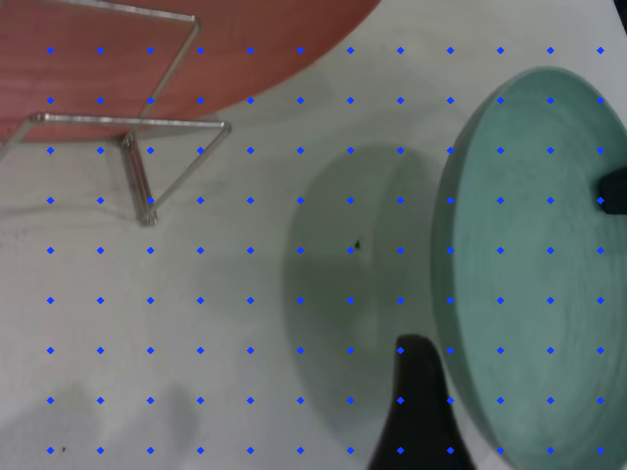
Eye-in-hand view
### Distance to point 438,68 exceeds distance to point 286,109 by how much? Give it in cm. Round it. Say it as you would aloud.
Nine centimetres

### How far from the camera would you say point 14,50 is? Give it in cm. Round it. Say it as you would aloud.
Twenty-two centimetres

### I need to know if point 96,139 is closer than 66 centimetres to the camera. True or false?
True

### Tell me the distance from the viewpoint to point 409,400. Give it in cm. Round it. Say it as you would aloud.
Ten centimetres

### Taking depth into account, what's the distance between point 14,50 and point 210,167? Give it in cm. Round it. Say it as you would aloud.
Ten centimetres

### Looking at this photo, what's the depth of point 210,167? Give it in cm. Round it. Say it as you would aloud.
Thirty centimetres

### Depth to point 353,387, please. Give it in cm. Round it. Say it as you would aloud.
Thirty-one centimetres

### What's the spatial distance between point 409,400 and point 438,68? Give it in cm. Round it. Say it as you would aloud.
Thirty-seven centimetres

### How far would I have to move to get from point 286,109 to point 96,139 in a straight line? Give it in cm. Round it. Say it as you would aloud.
Eleven centimetres

